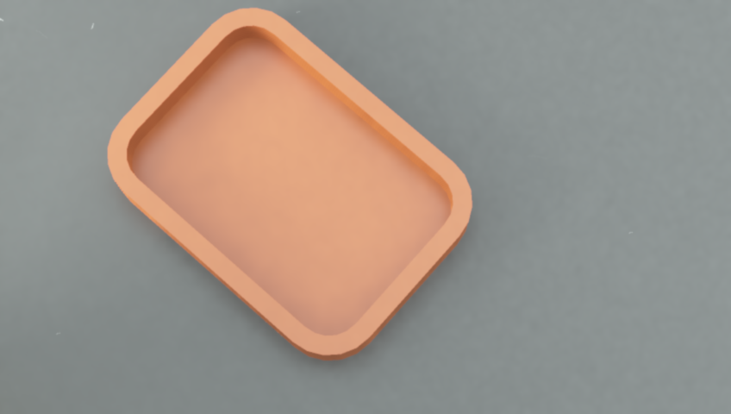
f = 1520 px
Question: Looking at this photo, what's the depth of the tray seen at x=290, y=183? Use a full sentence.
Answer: The camera sees the tray seen at x=290, y=183 at a depth of 0.570 m.

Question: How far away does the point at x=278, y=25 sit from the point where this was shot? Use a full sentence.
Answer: The image puts the point at x=278, y=25 at a depth of 0.570 m.

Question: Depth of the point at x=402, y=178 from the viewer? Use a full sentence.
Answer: The image puts the point at x=402, y=178 at a depth of 0.570 m.

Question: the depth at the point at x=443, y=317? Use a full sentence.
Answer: The range from the camera to the point at x=443, y=317 is 0.562 m.

